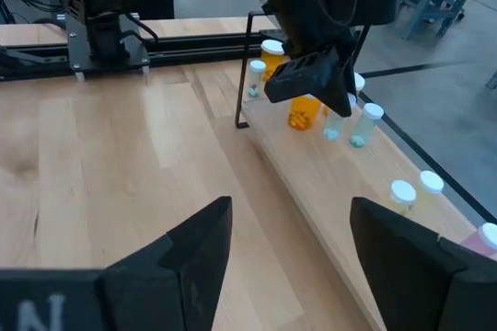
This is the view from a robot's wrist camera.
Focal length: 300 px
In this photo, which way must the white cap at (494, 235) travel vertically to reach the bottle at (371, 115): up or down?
up

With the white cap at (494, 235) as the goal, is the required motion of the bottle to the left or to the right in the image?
right

